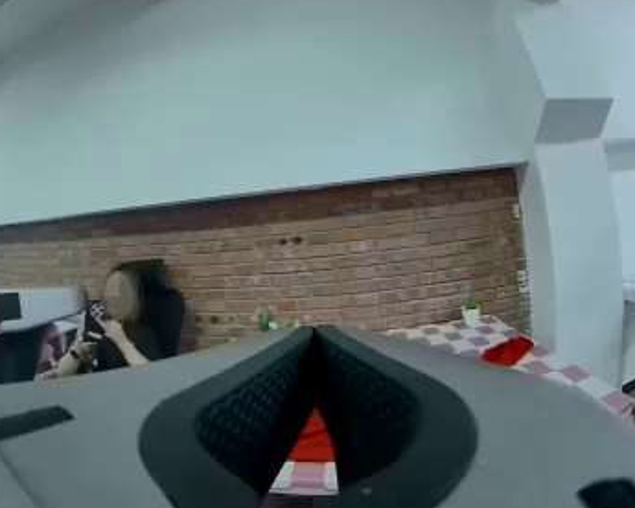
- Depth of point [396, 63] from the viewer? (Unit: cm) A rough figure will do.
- 101 cm
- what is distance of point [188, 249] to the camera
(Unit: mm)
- 1340 mm
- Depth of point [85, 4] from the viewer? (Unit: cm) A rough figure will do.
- 119 cm
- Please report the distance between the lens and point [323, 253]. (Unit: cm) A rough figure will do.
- 126 cm
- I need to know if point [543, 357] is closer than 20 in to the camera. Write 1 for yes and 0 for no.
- 0
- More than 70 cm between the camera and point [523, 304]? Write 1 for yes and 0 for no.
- 1
